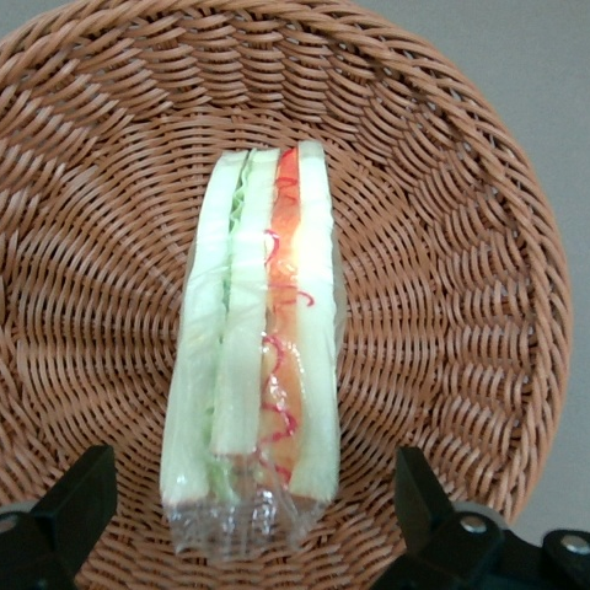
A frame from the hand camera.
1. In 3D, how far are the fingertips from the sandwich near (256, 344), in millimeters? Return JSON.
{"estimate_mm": 48}
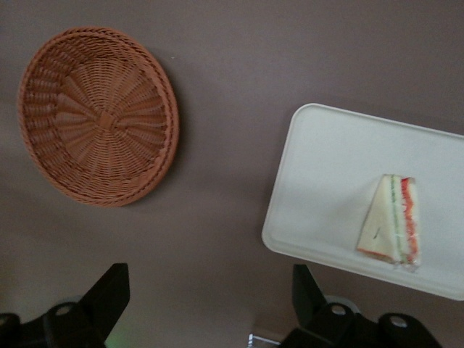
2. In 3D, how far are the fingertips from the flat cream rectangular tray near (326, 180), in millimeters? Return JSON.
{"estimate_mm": 360}
